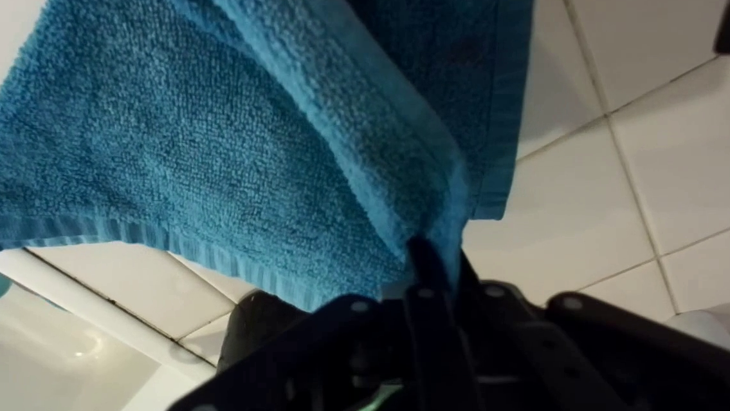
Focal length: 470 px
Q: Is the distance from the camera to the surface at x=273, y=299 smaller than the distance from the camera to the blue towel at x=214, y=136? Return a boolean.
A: False
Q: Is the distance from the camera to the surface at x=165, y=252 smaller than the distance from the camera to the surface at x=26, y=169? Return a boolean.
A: False
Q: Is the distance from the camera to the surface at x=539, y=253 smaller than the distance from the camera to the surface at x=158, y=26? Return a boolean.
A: False
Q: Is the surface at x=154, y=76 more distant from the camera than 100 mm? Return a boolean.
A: True
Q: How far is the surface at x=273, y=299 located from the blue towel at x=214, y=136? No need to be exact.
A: 109 mm.
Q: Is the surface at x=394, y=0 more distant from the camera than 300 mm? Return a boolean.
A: False
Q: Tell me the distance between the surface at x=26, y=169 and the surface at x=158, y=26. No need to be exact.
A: 92 mm.
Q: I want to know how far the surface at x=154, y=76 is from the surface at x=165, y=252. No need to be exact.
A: 107 mm.
